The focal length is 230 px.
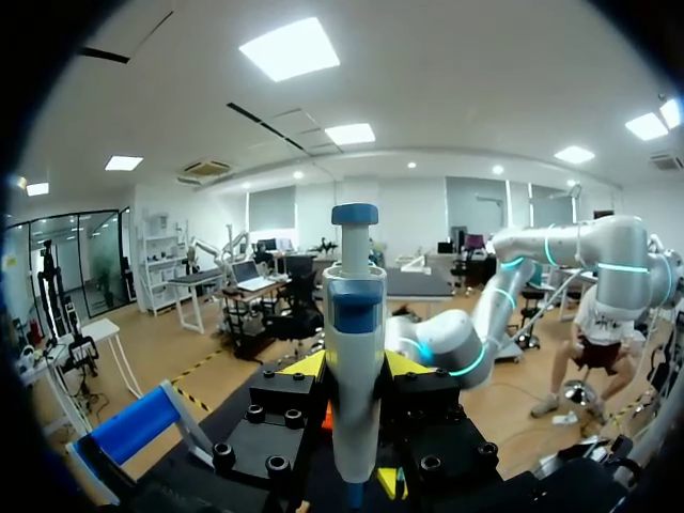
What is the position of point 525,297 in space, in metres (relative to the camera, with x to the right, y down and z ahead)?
(2.018, 0.352, 2.089)

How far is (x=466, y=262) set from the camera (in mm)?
4305

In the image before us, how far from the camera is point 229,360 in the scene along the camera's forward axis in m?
2.018

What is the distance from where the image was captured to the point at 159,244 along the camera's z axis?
132.51 inches

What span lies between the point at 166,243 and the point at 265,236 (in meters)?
2.685

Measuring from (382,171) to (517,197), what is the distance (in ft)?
11.623

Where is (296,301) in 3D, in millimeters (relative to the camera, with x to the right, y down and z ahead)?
(-478, 292, 1876)

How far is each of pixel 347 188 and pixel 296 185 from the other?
4.372ft

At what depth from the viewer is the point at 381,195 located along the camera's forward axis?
503.2 cm

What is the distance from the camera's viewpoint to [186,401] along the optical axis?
1265 mm

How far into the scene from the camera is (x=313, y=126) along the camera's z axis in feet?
8.044

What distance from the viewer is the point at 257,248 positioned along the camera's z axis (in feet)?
17.693

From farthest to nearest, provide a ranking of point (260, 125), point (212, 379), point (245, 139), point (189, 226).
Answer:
point (189, 226)
point (245, 139)
point (260, 125)
point (212, 379)

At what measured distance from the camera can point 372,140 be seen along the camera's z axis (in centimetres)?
290.8

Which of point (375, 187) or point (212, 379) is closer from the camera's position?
point (212, 379)

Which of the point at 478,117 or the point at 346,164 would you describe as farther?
the point at 346,164

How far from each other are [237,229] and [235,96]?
478.6 cm

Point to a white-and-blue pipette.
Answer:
(353, 322)
